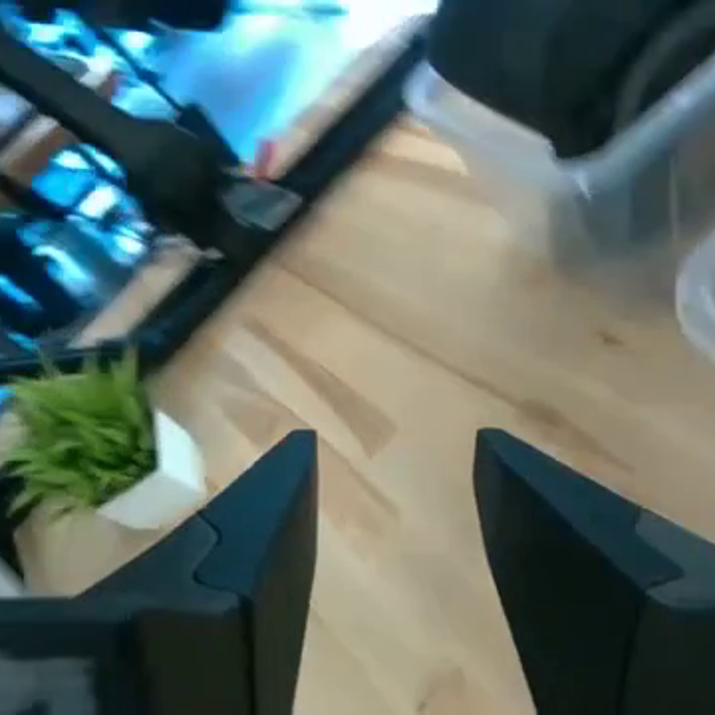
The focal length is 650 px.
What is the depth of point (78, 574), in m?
0.561
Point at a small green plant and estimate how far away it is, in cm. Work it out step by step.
Pixel: (82, 457)
Endpoints: (25, 436), (151, 426)
Apparent size = sqrt((151 - 25)**2 + (436 - 426)**2) = 126 px
Real size ~ 8.6 cm
Depth = focal length * real size / apparent size = 650 * 8.6 / 126 = 44.4 cm
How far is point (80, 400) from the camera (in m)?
0.457
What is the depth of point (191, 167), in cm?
60.6
